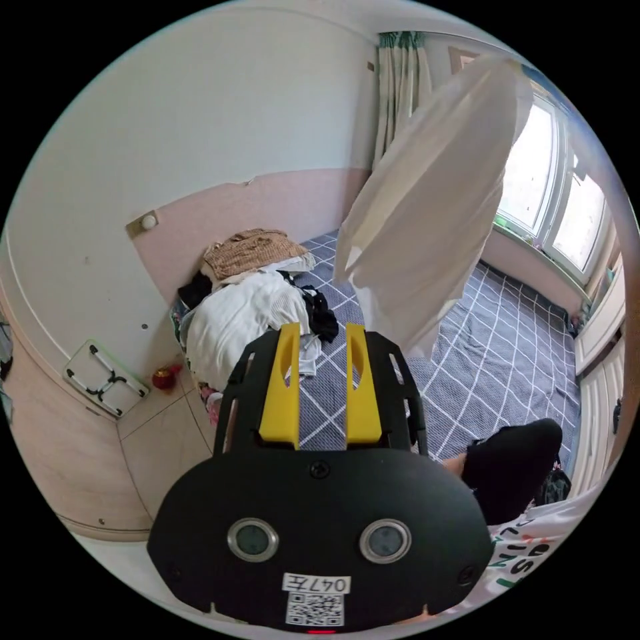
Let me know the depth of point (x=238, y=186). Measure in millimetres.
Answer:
888 millimetres
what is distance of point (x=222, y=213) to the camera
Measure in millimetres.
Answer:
932 millimetres
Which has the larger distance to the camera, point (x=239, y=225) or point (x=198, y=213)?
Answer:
point (x=239, y=225)
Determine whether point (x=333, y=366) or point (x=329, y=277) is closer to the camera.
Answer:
point (x=333, y=366)
